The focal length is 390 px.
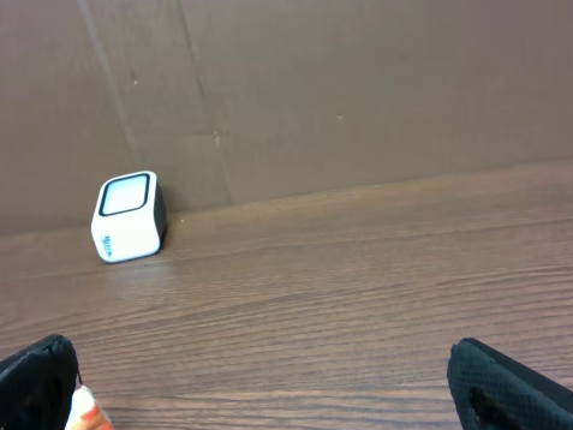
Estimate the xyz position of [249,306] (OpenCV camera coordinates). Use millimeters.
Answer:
(-39, 96, 407)

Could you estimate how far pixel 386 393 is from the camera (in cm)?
29.0

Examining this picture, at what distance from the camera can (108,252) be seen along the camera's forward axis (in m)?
0.53

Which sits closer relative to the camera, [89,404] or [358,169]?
[89,404]

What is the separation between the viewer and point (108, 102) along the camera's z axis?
1.954ft

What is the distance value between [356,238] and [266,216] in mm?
156

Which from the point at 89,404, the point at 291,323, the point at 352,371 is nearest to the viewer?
the point at 89,404

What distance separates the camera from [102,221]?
1.716ft

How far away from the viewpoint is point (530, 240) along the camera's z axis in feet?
1.40

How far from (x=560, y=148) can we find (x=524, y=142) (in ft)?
0.17

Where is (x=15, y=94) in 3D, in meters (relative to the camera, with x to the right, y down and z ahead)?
(-0.438, -0.195, 0.600)

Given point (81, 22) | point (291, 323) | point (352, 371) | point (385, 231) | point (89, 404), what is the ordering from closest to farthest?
point (89, 404) → point (352, 371) → point (291, 323) → point (385, 231) → point (81, 22)

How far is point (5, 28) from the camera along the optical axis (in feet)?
1.82

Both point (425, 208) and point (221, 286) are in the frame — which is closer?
point (221, 286)

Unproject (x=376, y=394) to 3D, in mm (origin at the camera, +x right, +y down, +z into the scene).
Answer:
(66, 132, 290)

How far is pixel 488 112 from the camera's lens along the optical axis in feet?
1.85

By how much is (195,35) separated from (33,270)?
42.4 centimetres

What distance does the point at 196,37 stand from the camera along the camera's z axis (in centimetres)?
54.5

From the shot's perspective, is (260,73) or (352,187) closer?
(260,73)

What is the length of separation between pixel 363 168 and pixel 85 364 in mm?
455

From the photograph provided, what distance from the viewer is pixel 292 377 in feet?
1.03

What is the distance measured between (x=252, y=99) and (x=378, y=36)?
194mm

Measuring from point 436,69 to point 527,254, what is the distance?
279 mm
